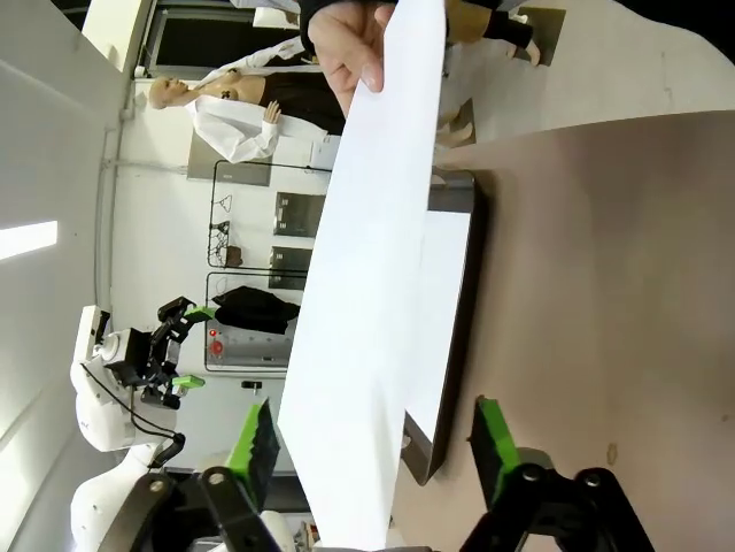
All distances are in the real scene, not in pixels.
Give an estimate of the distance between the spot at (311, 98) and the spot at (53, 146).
2.10 m

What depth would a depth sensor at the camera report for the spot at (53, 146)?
2.27 m

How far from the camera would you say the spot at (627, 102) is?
1.09 m

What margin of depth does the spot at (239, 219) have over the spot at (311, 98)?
2.19 m

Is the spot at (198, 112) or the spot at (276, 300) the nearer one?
the spot at (198, 112)

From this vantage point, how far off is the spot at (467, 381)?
0.46 m

